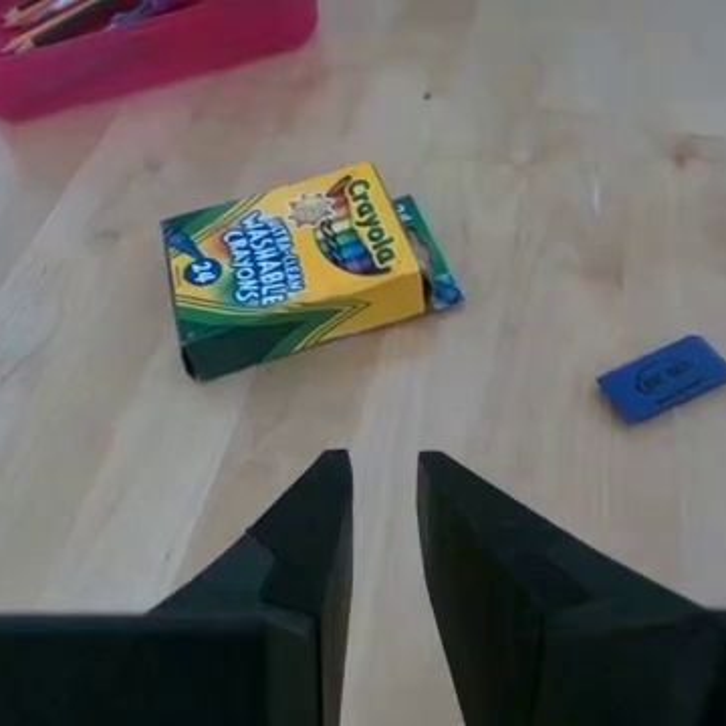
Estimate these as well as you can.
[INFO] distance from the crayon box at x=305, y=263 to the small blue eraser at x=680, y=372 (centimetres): 14.7
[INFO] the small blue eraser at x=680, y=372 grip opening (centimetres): 2.2
